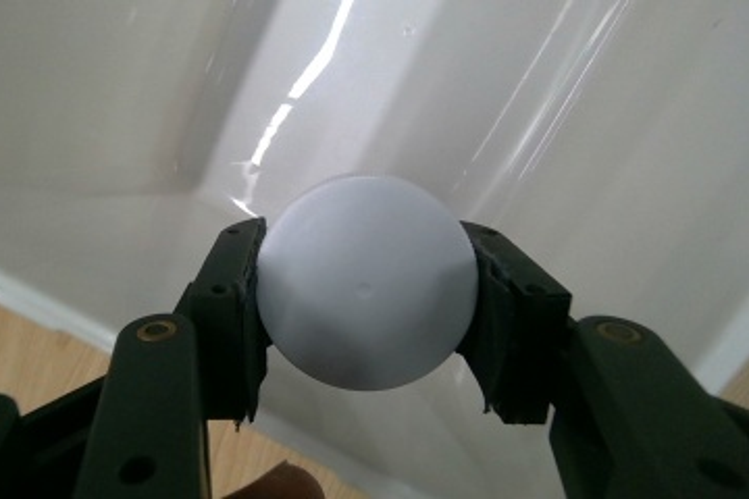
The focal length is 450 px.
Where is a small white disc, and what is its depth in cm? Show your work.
Pixel: (369, 265)
Edges: (259, 283), (475, 283)
Apparent size = 475 - 259 = 216 px
True size: about 4.3 cm
Depth = focal length * true size / apparent size = 450 * 4.3 / 216 = 9.0 cm
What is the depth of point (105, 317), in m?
0.109
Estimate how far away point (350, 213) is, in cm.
8.8
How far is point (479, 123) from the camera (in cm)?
19.8
